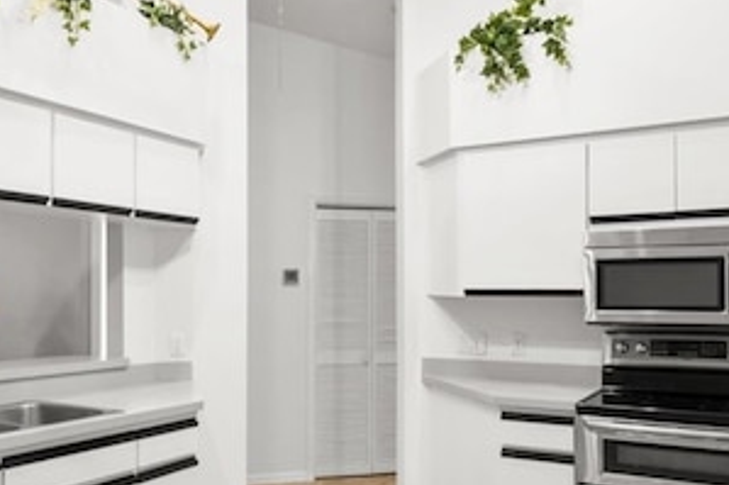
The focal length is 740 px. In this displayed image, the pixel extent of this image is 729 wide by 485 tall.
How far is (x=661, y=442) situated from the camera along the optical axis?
295 cm

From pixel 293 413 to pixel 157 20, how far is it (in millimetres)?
2988

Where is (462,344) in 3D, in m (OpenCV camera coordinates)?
(0.55, 0.60, 4.25)

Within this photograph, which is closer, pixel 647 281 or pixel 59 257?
pixel 647 281

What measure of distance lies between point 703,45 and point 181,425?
2.76 m

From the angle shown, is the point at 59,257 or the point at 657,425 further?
the point at 59,257

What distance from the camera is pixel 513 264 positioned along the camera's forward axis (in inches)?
146

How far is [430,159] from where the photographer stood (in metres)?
4.24

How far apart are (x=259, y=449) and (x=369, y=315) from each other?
134 centimetres

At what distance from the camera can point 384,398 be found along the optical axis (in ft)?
18.8

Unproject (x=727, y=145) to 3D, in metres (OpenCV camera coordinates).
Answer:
(1.55, -0.40, 3.31)

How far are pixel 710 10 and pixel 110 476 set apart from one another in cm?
312

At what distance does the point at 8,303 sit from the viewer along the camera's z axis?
4948 millimetres

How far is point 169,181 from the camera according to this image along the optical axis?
358 cm

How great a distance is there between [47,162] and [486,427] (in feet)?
7.46

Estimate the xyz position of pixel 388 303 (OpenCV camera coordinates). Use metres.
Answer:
(0.18, 0.50, 5.87)

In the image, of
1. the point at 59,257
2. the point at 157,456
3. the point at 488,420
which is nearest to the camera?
the point at 157,456

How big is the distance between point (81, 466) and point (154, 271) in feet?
4.78

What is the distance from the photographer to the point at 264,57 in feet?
18.5

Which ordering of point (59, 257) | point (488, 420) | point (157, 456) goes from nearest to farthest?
1. point (157, 456)
2. point (488, 420)
3. point (59, 257)

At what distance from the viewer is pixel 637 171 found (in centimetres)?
347

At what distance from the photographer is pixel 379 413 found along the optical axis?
5688 millimetres

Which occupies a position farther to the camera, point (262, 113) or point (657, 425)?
point (262, 113)
